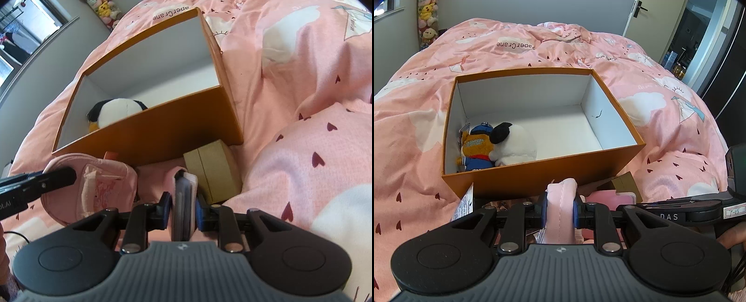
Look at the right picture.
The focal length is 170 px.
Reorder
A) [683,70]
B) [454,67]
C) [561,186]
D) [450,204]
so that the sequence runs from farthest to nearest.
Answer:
1. [683,70]
2. [454,67]
3. [450,204]
4. [561,186]

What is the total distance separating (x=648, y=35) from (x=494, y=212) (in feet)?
8.563

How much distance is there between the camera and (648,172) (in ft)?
1.009

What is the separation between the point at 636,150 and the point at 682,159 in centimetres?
14.2

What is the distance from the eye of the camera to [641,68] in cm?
76.9

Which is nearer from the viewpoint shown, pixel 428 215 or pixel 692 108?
pixel 428 215

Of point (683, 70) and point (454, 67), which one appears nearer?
point (454, 67)

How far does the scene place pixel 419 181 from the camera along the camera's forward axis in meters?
0.209

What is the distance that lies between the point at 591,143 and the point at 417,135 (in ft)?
1.194

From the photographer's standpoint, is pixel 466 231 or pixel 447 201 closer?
pixel 466 231

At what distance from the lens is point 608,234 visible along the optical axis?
69mm

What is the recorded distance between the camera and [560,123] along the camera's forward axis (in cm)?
39.8

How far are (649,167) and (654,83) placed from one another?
0.330 m

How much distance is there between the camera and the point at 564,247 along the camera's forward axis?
0.061 m

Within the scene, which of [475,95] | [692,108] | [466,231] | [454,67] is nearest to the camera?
[466,231]

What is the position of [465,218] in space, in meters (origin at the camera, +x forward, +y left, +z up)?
(0.078, 0.051, -0.034)

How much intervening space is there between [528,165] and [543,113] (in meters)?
0.232

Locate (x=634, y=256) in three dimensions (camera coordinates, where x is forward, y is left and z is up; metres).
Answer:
(0.053, -0.028, -0.038)

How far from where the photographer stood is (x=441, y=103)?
30.5cm

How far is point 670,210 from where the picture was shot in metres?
0.144

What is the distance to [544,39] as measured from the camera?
0.699 metres

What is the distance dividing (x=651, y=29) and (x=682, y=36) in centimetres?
253.0

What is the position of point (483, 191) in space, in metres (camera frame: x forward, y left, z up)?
(0.222, 0.108, -0.051)
